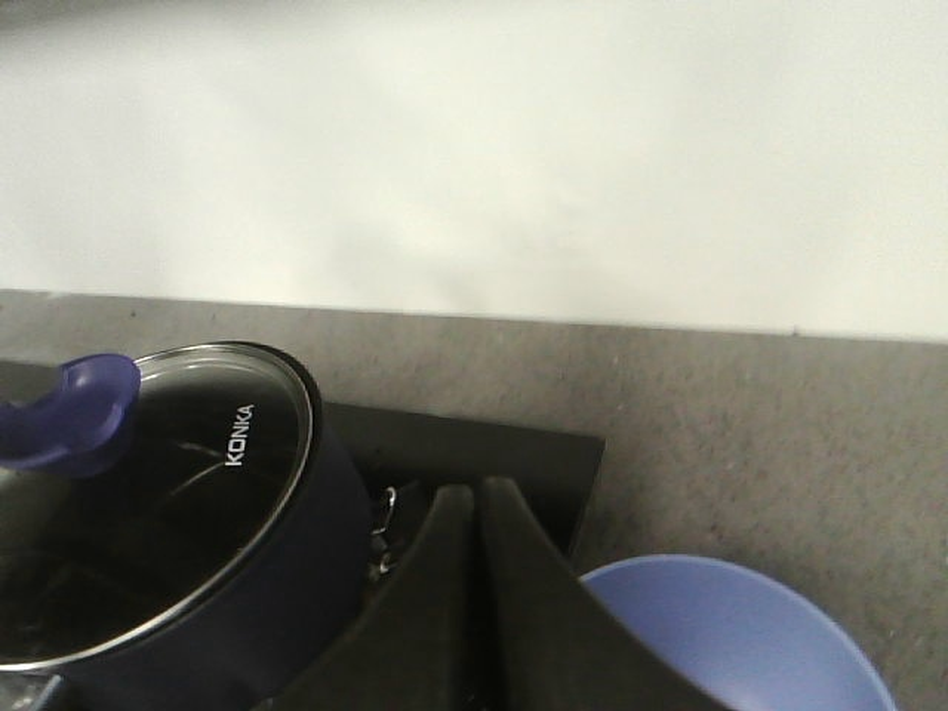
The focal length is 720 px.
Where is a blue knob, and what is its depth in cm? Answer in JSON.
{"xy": [67, 415], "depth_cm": 30.2}
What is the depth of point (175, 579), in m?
0.275
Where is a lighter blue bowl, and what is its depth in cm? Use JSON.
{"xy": [733, 630], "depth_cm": 30.8}
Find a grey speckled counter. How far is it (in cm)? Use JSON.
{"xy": [741, 430], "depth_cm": 43.3}
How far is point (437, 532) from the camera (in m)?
0.095
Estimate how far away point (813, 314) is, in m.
0.492
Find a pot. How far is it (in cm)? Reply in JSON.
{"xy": [178, 593], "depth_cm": 27.0}
